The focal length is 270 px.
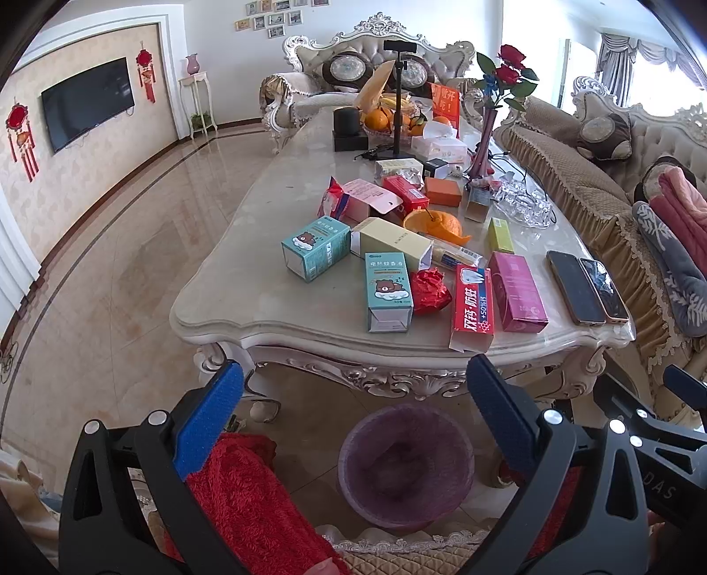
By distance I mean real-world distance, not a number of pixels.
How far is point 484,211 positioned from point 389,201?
7.00 inches

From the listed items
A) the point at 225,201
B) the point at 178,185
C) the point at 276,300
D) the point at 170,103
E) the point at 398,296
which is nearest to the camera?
the point at 398,296

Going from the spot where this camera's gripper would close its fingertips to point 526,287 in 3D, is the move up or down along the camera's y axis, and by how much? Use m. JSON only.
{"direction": "up", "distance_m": 0.036}

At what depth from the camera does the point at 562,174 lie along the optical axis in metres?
0.889

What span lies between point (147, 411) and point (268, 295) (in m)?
0.773

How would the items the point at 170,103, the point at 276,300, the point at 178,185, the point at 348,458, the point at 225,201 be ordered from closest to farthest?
the point at 276,300
the point at 348,458
the point at 225,201
the point at 178,185
the point at 170,103

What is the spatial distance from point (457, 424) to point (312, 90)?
7.998 ft

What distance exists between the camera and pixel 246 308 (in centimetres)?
33.0

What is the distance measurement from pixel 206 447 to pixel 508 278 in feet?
1.194

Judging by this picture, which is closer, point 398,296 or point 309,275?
point 398,296

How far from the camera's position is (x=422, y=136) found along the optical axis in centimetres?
64.6

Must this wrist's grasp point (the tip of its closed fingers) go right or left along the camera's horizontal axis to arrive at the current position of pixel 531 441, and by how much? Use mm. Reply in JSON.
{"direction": "right", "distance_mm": 52}

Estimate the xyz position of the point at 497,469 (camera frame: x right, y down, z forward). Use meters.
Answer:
(0.389, 0.488, 0.533)

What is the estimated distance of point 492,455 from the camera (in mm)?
579

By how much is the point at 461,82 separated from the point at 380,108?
4.181 feet

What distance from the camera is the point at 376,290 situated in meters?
0.282

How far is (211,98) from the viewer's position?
105.98 inches

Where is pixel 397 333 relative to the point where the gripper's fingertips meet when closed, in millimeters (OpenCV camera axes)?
(51, 17, 173)

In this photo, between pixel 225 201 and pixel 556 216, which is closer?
pixel 556 216

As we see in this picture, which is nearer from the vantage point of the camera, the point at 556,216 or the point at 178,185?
the point at 556,216

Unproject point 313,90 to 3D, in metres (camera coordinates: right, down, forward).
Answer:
(-0.338, -1.691, 1.857)

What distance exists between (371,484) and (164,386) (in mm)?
734

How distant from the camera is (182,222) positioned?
1.419 m

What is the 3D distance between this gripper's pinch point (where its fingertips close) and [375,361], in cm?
17.4

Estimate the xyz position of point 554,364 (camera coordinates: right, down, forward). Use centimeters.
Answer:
(39.5, 15.0, 41.0)

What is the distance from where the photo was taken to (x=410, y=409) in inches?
18.86

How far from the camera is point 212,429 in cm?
7.8
